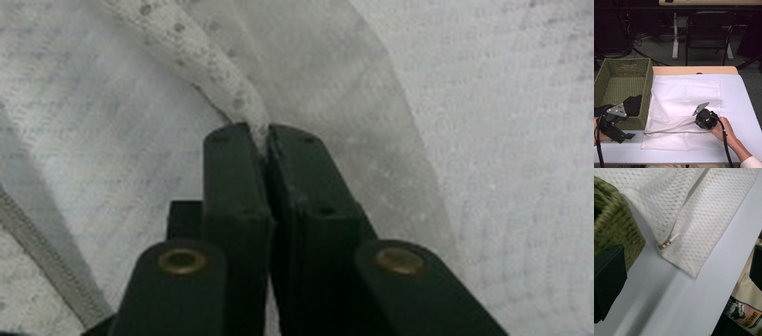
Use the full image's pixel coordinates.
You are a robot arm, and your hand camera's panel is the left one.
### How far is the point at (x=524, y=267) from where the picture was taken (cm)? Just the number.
16.1

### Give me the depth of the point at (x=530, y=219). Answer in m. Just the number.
0.163

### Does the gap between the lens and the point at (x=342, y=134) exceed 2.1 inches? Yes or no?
Yes.

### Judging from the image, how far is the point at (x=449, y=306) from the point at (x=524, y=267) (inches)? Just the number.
4.1

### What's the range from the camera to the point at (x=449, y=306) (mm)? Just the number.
67

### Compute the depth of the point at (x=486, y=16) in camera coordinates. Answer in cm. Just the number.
16.5

